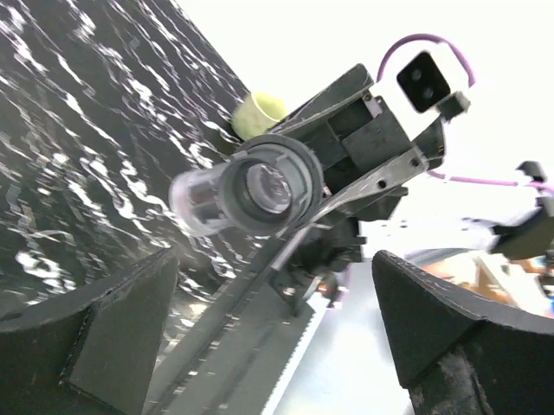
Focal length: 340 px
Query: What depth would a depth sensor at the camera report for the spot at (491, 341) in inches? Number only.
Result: 2.7
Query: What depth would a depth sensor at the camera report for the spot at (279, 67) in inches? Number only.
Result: 31.1
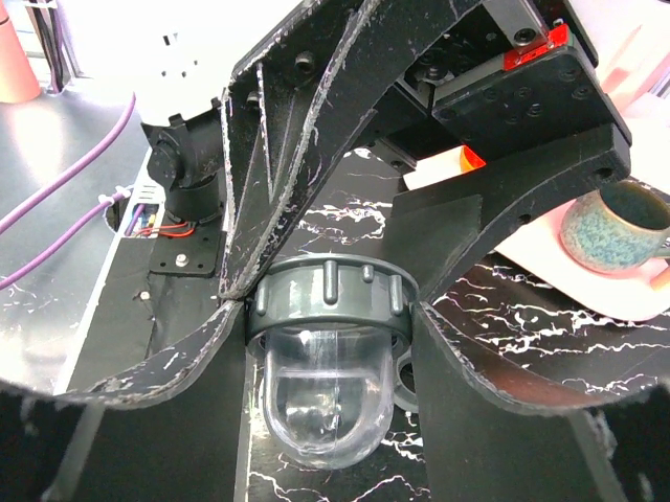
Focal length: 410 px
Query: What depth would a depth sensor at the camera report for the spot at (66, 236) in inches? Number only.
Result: 17.7
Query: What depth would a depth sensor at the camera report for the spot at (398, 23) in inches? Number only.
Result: 3.9
